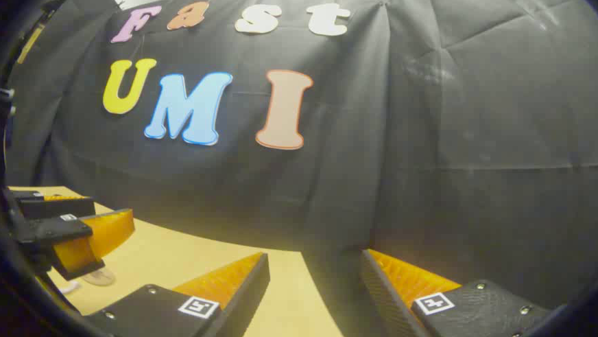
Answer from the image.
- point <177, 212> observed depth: 70 cm.
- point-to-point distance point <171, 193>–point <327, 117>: 65 cm.
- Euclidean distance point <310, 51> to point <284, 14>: 30 cm.
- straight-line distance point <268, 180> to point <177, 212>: 37 cm.
